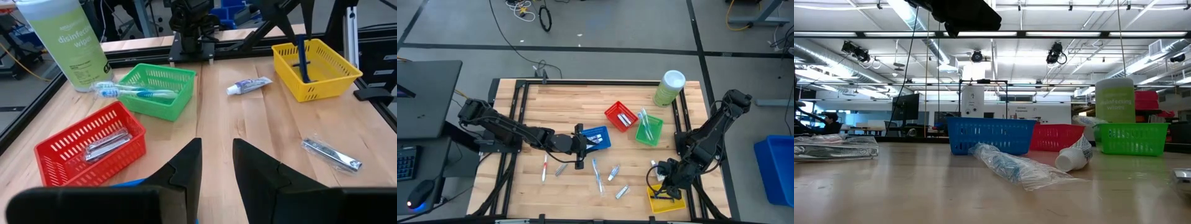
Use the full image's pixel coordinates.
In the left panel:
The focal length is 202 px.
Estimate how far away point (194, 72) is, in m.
0.419
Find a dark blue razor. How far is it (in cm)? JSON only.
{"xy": [302, 57], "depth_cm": 41.1}
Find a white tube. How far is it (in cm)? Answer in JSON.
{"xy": [249, 85], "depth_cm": 43.1}
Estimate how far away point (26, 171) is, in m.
0.356
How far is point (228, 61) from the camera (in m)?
0.541
